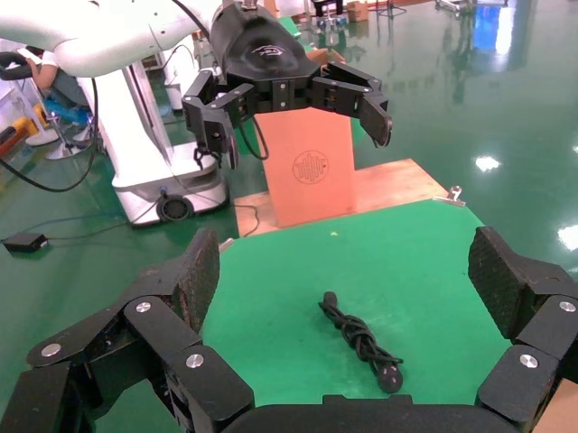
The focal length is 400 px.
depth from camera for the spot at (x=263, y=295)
approx. 0.594 m
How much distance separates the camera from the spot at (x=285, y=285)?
approx. 0.603 m
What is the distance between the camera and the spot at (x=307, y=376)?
approx. 0.479 m
